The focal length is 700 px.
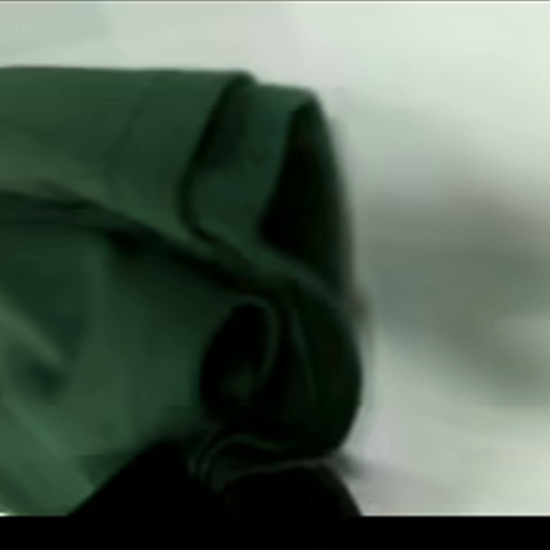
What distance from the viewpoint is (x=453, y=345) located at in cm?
14.9

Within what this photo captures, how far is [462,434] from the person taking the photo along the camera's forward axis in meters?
0.163

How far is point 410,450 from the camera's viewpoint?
17.4 centimetres

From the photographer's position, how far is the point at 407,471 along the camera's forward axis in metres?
0.180

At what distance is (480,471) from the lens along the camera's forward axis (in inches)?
6.58

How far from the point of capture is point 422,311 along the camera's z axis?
0.483 ft

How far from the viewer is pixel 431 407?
0.162 meters

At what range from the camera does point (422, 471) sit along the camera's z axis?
177 mm
